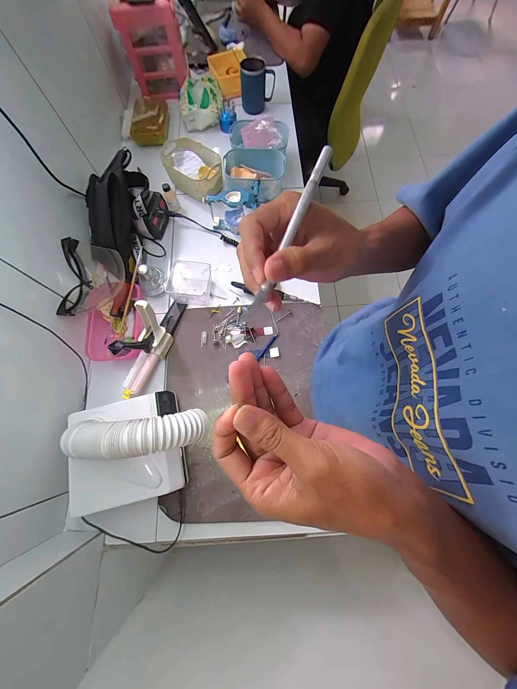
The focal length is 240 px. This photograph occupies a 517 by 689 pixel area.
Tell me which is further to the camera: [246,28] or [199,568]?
[246,28]

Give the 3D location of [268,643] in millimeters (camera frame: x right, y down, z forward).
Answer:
(20, 594, 480)

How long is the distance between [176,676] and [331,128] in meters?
1.780

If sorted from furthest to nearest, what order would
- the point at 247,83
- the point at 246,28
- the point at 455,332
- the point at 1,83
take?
1. the point at 246,28
2. the point at 247,83
3. the point at 1,83
4. the point at 455,332

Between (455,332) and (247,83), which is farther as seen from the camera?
(247,83)

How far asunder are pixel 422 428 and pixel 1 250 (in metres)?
0.641

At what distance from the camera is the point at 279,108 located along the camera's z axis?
85.0 centimetres

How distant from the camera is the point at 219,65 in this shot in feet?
2.927

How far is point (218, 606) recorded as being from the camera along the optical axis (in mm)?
564

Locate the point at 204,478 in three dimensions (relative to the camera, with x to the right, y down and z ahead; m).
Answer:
(-0.115, 0.288, 0.520)

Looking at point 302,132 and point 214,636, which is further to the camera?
point 302,132

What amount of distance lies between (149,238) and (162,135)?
0.402 metres

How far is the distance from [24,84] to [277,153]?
24.10 inches

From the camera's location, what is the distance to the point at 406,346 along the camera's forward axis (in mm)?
248

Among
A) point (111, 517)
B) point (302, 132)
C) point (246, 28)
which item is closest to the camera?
point (111, 517)

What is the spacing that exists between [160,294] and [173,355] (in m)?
0.172

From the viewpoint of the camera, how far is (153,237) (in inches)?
26.74

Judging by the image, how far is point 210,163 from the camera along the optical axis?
0.747 metres

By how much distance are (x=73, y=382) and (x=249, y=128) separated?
32.69 inches

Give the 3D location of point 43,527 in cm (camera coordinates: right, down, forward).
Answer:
(-43.2, 36.8, 48.6)

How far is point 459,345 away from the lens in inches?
7.27

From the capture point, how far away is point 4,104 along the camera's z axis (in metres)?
0.621

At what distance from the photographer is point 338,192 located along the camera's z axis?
169.8cm
